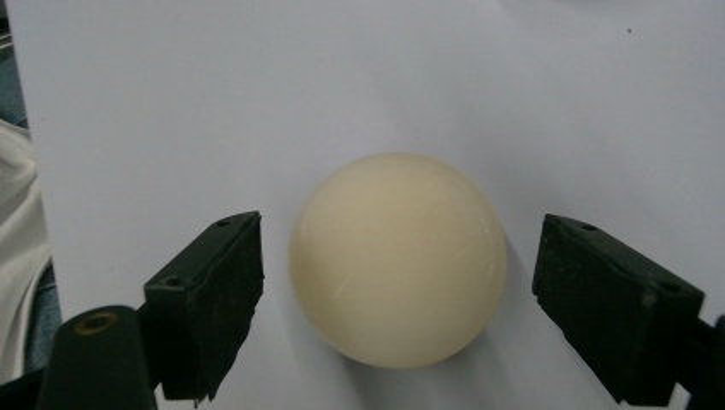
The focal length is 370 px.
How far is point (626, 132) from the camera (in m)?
0.154
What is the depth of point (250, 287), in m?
0.078
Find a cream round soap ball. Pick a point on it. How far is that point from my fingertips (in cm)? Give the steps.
Where the fingertips would meet: pixel (391, 226), depth ≈ 11.2 cm
Cream round soap ball: pixel (399, 245), depth ≈ 10.7 cm
Ahead = object depth - fingertip depth = 10.7 - 11.2 = -0.5 cm
Right of the fingertips ≈ 0.2 cm
Down from the fingertips ≈ 0.5 cm
Distance = √(ahead² + right² + down²) = √((-0.5)² + 0.2² + 0.5²) = 0.7 cm
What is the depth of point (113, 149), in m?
0.169
